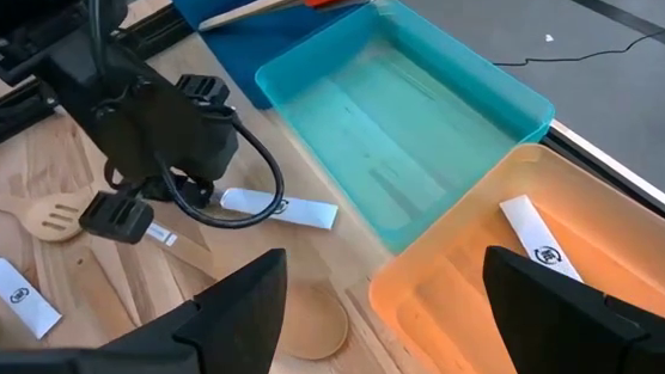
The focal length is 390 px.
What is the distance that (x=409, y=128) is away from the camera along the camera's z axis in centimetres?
42.5

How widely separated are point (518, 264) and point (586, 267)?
0.907 feet

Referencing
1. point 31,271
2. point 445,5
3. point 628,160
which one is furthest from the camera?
point 445,5

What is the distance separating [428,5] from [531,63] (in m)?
0.606

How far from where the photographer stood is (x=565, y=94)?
1388mm

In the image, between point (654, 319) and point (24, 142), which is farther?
point (24, 142)

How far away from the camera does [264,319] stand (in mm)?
86

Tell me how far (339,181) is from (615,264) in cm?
26.0

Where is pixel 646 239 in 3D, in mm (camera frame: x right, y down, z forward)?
(237, 40, 274)

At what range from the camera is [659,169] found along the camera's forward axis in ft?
3.805

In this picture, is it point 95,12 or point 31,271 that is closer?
point 95,12

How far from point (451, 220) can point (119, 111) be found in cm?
24.3

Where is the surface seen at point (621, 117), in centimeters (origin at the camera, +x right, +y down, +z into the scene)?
(100.6, -24.2, 128.3)

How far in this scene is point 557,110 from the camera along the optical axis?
53.50 inches

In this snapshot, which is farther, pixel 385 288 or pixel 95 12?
pixel 385 288

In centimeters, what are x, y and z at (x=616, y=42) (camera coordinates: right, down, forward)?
(112.1, -57.1, 146.1)

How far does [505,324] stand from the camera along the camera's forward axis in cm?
9.1

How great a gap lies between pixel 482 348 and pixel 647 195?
0.622ft

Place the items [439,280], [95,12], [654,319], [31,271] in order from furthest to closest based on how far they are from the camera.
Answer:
[31,271] → [439,280] → [95,12] → [654,319]

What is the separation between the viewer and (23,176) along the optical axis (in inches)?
21.09

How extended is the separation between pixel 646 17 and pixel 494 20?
0.585 meters

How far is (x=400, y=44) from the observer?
1.577 ft

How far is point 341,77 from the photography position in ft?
1.604
